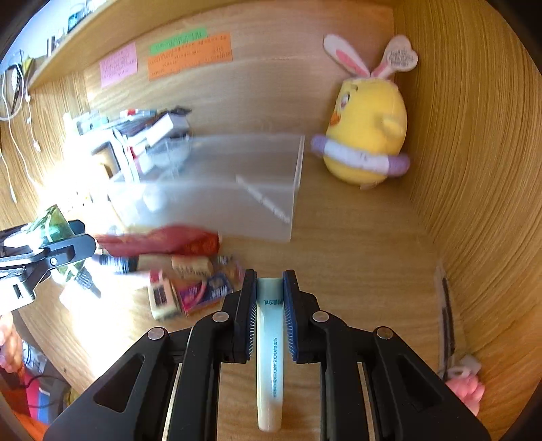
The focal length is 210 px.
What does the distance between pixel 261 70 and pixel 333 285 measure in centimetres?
39.0

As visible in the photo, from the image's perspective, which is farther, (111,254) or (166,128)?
(166,128)

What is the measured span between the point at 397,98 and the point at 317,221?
210 millimetres

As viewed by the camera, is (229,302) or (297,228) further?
(297,228)

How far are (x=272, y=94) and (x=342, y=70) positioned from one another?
0.487ft

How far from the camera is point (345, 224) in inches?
9.90

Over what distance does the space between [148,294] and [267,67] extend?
41.8cm

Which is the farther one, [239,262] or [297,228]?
[297,228]

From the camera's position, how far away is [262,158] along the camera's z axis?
335 millimetres

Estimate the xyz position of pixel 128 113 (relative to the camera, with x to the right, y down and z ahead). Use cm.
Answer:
(-34.8, -27.8, 38.4)

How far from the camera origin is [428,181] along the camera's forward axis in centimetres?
22.4

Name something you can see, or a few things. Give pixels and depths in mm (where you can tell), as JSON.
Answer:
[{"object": "yellow chick toy", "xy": [369, 135], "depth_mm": 234}, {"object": "slim pale tube", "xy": [269, 356], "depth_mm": 105}, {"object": "green jar", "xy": [50, 224]}, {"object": "clear box", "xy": [236, 190]}]

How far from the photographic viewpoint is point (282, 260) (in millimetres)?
216

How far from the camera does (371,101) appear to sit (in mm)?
218

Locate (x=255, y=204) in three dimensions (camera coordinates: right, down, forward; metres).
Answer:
(-0.012, -0.020, 0.205)

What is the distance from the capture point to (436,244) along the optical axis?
0.204m

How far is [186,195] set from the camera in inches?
8.41

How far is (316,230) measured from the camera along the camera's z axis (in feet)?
0.813
